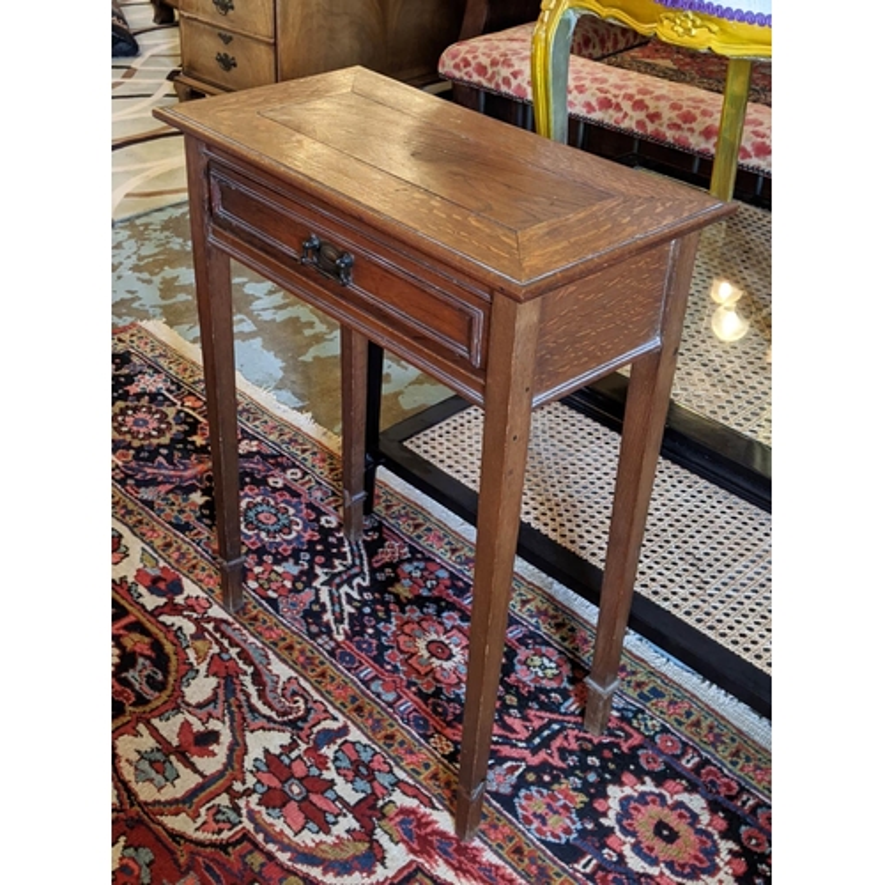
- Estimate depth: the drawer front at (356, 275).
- about 169 cm
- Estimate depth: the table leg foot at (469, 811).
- about 187 cm
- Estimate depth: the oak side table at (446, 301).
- about 159 cm
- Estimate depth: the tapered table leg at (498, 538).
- about 166 cm
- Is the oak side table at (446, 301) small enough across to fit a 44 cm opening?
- no
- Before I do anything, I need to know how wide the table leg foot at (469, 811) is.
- about 3 cm
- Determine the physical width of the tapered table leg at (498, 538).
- about 4 cm
